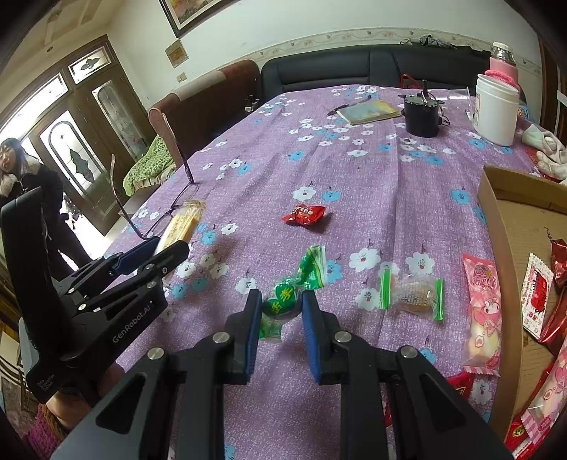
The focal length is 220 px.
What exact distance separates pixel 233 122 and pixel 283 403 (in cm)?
151.7

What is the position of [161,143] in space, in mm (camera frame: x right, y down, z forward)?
(-1439, -1130, 2147)

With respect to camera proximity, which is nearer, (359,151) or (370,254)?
(370,254)

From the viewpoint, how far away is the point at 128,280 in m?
0.12

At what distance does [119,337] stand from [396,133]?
389mm

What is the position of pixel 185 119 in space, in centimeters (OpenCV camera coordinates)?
(-60.1, -74.1, 111.7)

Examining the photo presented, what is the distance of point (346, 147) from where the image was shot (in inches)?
11.03

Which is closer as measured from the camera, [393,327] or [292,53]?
[393,327]

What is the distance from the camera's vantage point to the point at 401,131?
0.916 feet

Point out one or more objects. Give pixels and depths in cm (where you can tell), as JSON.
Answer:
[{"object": "red candy", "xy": [304, 214], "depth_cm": 20.5}, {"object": "cardboard box", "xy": [496, 248]}, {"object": "booklet", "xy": [369, 111], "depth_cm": 33.7}, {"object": "person", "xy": [21, 170]}, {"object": "green wrapped candy", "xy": [294, 287], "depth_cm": 11.4}, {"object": "clear green-ended snack", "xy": [413, 292]}]

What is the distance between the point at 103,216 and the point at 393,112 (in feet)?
10.82

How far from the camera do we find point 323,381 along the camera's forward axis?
0.06 meters

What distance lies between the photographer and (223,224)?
0.26 meters

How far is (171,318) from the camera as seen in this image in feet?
0.62

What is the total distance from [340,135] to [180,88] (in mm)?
1311

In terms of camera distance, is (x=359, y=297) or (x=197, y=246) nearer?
(x=359, y=297)

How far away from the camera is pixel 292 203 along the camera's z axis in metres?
0.24

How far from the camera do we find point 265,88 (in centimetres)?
134.5
